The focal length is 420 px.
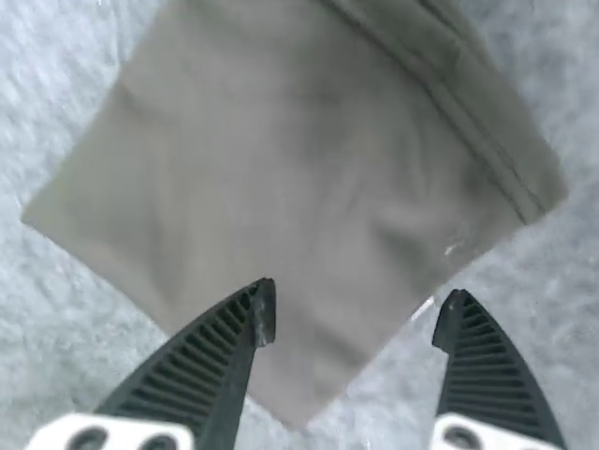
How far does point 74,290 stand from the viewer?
0.21 metres

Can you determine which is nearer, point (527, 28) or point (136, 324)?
point (527, 28)

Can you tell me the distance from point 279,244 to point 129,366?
0.10 metres

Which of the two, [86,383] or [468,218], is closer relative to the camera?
[468,218]

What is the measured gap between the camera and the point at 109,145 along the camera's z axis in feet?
0.61

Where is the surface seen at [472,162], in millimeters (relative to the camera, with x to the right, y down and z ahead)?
(67, -26, 173)

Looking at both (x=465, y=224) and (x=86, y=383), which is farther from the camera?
(x=86, y=383)

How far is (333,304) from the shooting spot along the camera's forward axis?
0.20 metres

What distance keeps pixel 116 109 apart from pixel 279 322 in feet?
0.39

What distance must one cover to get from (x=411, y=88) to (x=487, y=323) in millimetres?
99

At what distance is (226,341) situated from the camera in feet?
0.34

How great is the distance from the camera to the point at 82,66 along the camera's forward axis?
17.9cm

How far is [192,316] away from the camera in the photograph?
20.5 centimetres

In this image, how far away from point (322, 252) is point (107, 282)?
0.347 ft

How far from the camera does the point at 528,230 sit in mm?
178

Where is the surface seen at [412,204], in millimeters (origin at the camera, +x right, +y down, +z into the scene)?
(45, -9, 180)

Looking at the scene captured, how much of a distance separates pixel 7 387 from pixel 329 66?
237 millimetres

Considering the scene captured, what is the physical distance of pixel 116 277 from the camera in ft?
0.67

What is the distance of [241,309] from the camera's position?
11.8 centimetres

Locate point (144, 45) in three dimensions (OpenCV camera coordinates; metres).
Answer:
(-0.067, -0.074, 0.174)

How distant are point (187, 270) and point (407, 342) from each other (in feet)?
0.35
